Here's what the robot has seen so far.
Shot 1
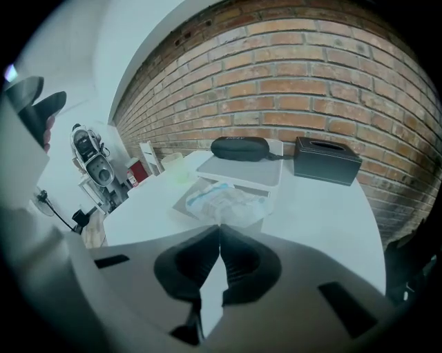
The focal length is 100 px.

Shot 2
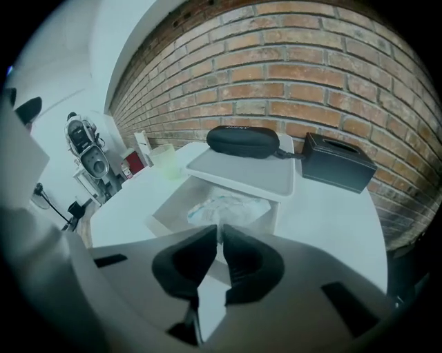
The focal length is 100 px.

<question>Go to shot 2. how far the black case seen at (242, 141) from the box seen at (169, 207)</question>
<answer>About 0.172 m.</answer>
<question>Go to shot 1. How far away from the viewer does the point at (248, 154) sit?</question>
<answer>About 0.236 m.</answer>
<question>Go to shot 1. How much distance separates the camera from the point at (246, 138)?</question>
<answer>About 0.239 m.</answer>
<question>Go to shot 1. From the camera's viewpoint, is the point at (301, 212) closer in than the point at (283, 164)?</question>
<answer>yes</answer>
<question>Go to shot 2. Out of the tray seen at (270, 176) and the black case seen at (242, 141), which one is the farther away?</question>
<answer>It's the black case.</answer>
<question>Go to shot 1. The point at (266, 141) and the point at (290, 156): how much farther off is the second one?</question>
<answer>Around 0.133 m, I think.</answer>
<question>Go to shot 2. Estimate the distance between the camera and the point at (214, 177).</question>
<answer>Somewhere near 0.161 m.</answer>
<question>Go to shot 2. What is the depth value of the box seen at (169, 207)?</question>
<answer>0.163 m or so.</answer>
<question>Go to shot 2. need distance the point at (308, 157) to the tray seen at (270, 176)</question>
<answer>0.159 m or so.</answer>
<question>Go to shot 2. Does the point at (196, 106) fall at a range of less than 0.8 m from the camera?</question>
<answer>yes</answer>
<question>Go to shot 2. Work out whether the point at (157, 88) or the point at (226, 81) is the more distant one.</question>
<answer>The point at (157, 88), I'd say.</answer>
